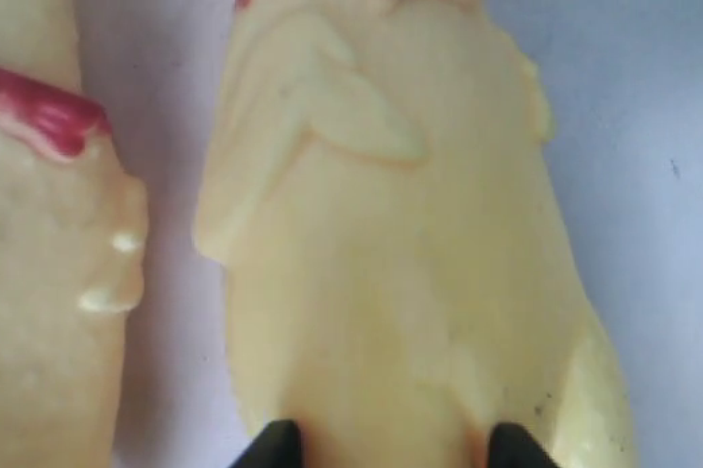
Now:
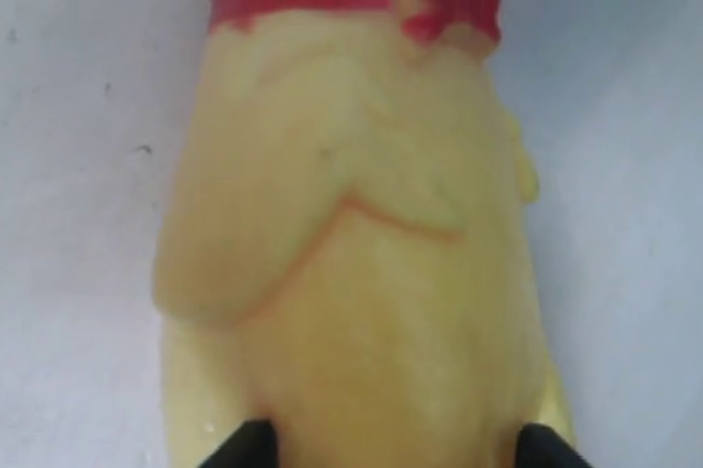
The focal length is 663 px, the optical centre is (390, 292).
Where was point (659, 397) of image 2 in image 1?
out of view
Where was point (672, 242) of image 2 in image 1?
out of view
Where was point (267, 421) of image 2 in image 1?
on the gripper
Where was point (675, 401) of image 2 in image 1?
out of view
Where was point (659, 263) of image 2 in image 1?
out of view
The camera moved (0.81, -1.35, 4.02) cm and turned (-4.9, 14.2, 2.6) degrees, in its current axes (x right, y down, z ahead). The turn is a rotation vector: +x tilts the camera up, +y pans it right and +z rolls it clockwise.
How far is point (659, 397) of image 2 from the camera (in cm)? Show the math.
Same point in image 1: out of view, so can't triangulate
Estimated depth ≈ 20.8 cm
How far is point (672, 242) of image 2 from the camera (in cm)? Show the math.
Same point in image 1: out of view, so can't triangulate
Estimated depth ≈ 19.2 cm
